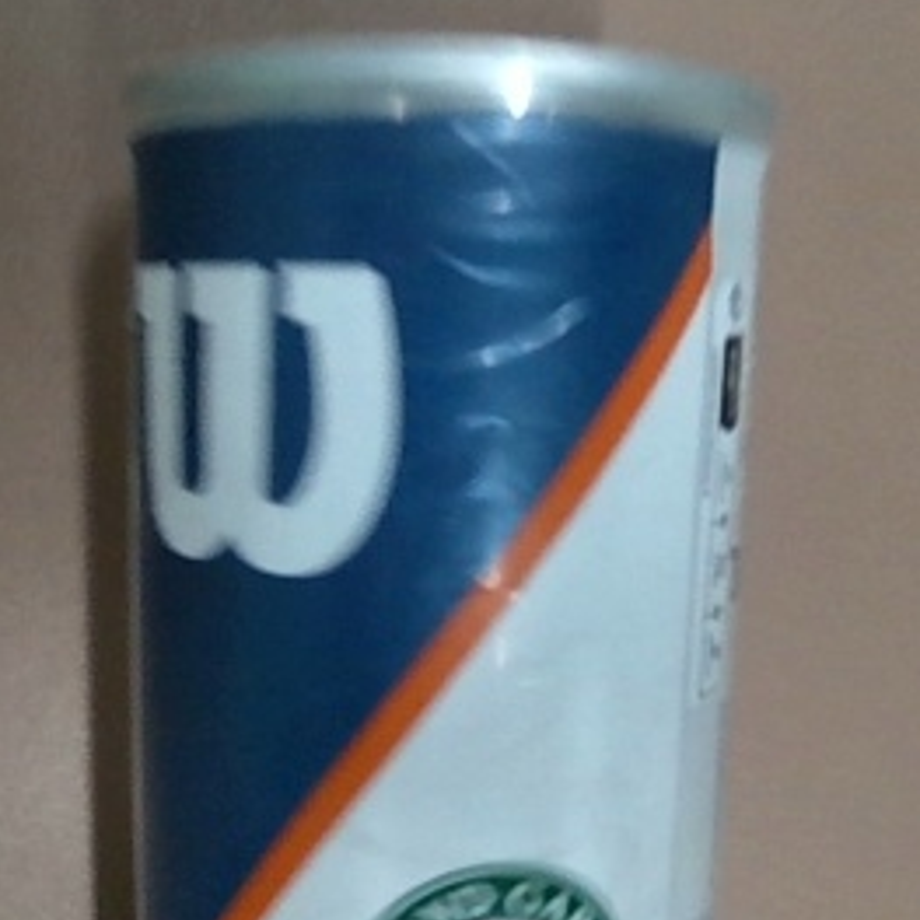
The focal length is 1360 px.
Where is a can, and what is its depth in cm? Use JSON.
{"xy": [446, 271], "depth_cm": 12.7}
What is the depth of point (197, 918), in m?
0.15
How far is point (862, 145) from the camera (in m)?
0.22
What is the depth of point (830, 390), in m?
0.22
